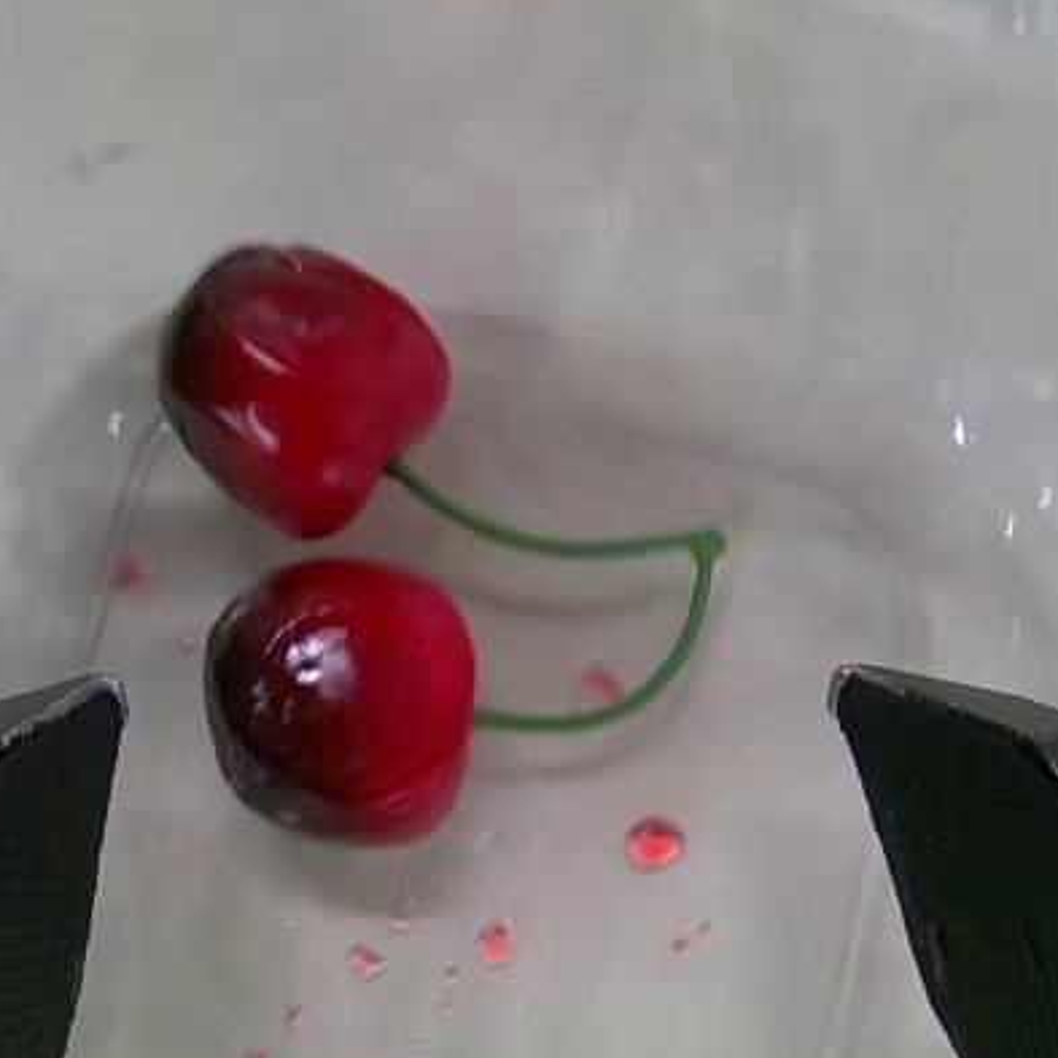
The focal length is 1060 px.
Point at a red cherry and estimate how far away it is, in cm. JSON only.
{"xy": [300, 372], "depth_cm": 10.5}
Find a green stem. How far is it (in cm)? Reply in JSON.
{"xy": [706, 542], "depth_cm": 13.2}
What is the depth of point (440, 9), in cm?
13.5
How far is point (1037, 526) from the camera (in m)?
0.131
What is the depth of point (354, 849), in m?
0.127
